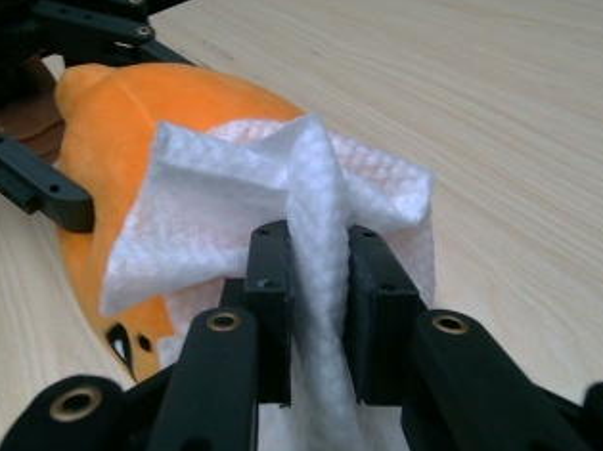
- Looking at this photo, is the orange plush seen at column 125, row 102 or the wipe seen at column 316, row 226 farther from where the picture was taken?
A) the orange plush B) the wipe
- A
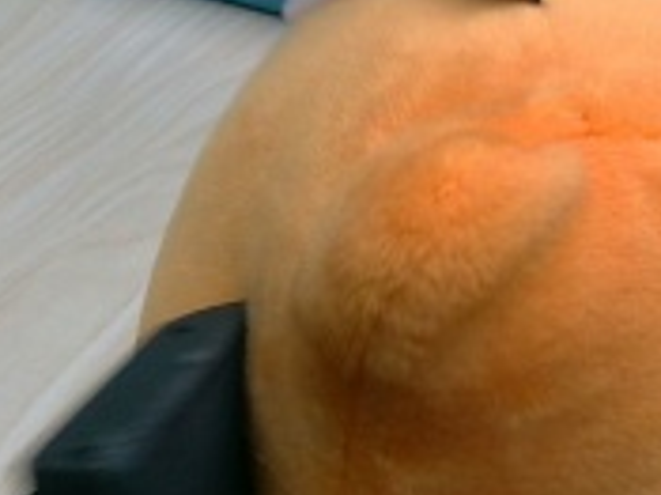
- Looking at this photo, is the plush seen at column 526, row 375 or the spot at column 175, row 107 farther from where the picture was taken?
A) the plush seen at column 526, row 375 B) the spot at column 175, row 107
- B
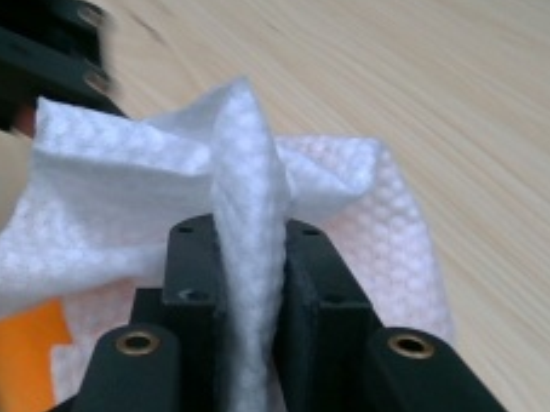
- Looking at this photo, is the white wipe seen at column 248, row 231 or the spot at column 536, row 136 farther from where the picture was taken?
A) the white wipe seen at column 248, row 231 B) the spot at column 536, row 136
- B
